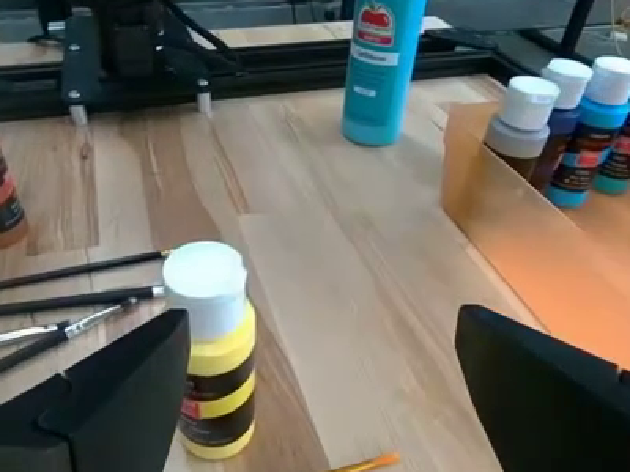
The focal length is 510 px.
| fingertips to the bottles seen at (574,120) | 11 inches. |
